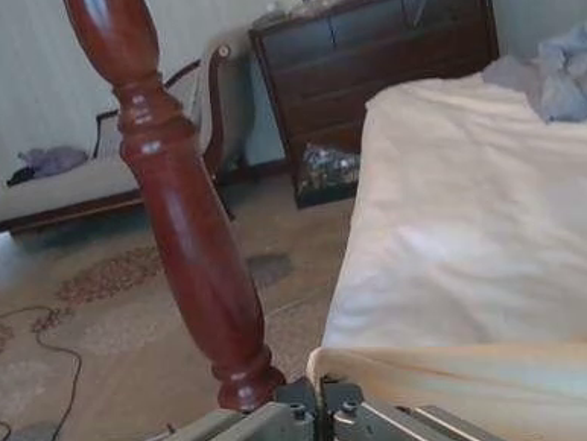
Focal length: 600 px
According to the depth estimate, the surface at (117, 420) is 64.6 in from the camera.
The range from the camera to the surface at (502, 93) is 52.4 in.
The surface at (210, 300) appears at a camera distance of 27.0 in.
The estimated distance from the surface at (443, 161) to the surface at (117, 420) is 46.9 in.
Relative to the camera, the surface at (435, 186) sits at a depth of 33.8 in.
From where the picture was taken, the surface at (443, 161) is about 38.2 in away.
